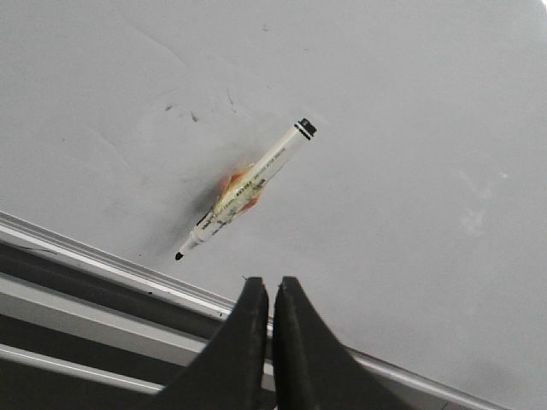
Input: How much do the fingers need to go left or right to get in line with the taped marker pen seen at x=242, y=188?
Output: left by 0.7 inches
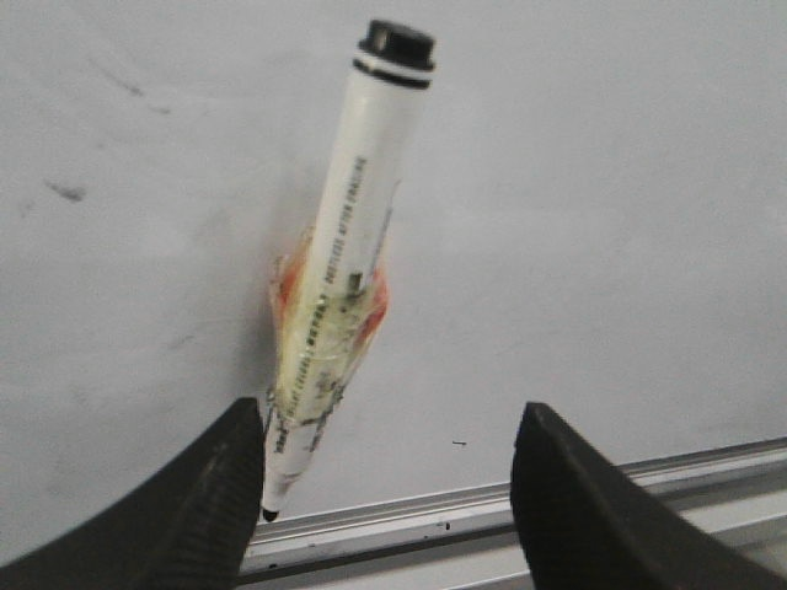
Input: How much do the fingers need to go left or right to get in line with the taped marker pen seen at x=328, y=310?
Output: left by 0.5 inches
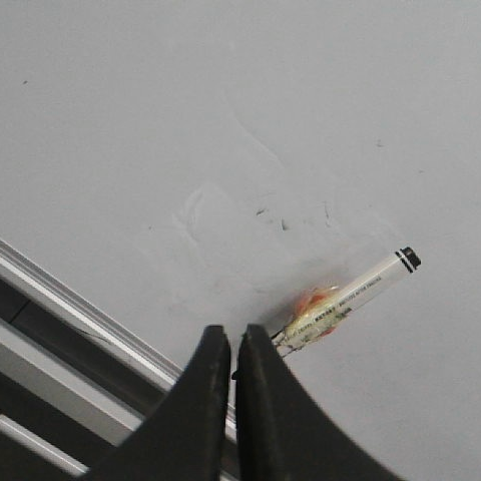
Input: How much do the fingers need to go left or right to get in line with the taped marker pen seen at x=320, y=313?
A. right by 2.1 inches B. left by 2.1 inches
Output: A
